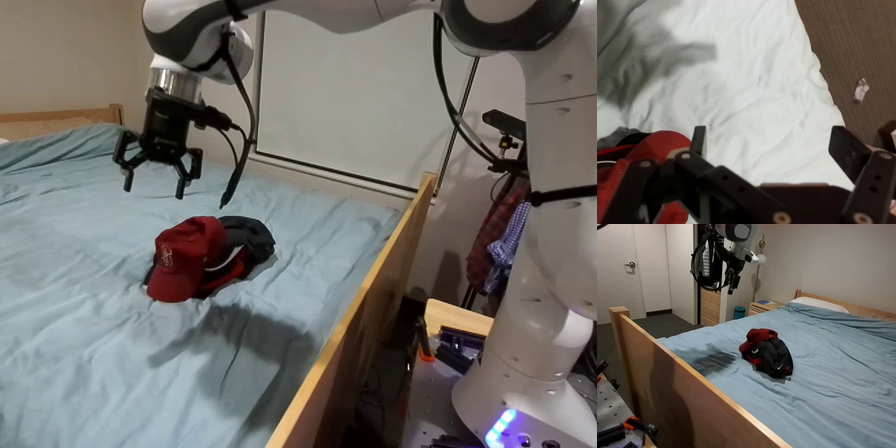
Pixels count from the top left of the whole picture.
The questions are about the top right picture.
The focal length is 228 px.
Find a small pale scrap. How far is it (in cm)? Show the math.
Pixel: (861, 91)
Opposite edges: (854, 101), (865, 81)
Size in pixels = √((865 - 854)² + (101 - 81)²) = 23 px
Physical size ≈ 16.5 cm
Depth = focal length · physical size / size in pixels = 228 · 16.5 / 23 = 163.6 cm
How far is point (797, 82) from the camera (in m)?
0.527
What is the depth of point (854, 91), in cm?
162.7
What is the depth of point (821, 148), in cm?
59.5
